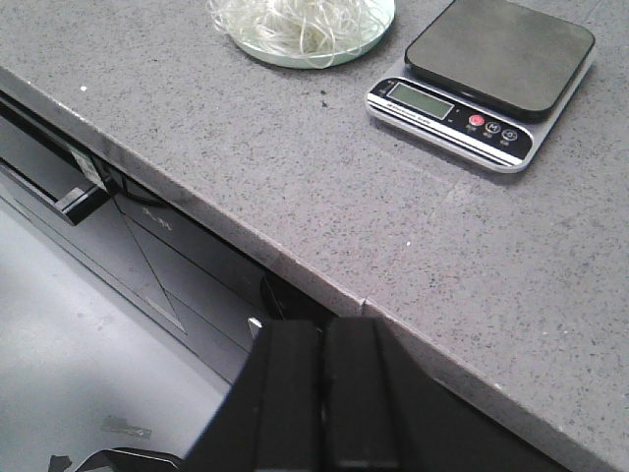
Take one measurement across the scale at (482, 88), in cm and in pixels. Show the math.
Actual size ≈ 14.0 cm
Edges: (413, 43), (562, 110)
Size in pixels = √((562 − 413)² + (110 − 43)²) = 163 px
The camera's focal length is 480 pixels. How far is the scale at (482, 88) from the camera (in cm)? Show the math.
Depth = focal length × actual size ÷ size in pixels = 480 × 14.0 ÷ 163 = 41.2 cm
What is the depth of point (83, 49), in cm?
50.1
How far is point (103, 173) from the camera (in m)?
0.508
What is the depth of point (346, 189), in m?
0.390
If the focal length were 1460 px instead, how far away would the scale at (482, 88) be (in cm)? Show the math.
Depth = focal length × actual size ÷ size in pixels = 1460 × 14.0 ÷ 163 = 125.4 cm
